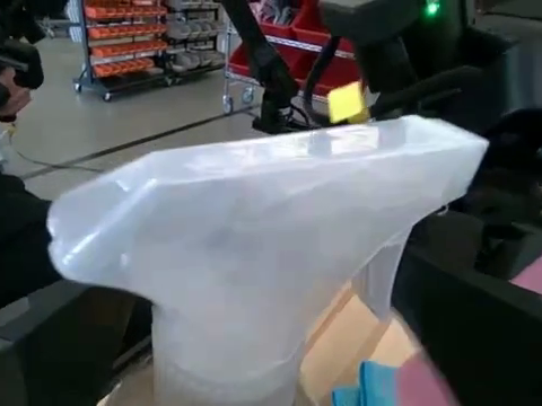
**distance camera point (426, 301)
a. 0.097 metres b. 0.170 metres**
a

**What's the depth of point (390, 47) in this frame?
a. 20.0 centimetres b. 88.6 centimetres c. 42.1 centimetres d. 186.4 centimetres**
a

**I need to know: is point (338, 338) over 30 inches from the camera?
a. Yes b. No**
b

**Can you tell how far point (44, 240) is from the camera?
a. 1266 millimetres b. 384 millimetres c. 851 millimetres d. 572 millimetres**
d

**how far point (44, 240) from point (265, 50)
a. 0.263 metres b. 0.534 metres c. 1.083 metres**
b

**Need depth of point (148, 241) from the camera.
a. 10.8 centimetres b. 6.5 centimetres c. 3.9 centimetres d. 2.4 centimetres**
b

